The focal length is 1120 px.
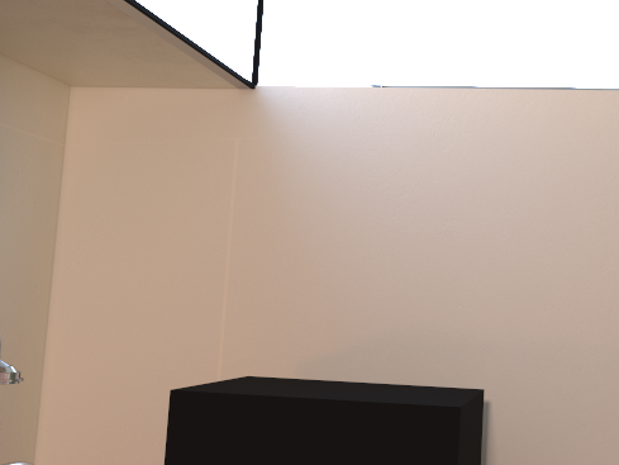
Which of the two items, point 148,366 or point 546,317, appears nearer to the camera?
point 546,317

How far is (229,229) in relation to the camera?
4.59 meters

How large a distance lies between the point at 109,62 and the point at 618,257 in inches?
81.3

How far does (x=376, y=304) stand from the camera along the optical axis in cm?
442

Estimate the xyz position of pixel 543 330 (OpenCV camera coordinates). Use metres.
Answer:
(0.90, 0.37, 4.26)

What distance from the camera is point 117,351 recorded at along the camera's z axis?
4.65 meters

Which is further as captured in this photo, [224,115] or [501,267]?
[224,115]

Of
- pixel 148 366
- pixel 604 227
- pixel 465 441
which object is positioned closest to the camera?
pixel 465 441

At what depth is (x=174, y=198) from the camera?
4656 mm

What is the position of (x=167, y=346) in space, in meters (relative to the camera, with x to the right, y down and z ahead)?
(-0.57, 0.46, 4.61)

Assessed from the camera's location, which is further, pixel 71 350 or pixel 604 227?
pixel 71 350

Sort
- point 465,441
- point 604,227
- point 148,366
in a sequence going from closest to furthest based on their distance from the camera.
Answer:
point 465,441 < point 604,227 < point 148,366

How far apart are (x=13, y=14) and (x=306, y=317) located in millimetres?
1628

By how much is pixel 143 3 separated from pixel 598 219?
6.18 ft

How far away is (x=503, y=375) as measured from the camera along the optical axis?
169 inches

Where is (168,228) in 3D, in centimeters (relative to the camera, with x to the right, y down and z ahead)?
(-57, -2, 465)

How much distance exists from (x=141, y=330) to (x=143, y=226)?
42cm

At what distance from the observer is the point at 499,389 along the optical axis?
4.28 m

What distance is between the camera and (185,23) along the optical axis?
3956 mm

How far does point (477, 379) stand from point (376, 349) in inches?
16.2

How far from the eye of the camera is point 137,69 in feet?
14.3

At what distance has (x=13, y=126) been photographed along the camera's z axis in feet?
14.3

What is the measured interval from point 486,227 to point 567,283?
38 centimetres
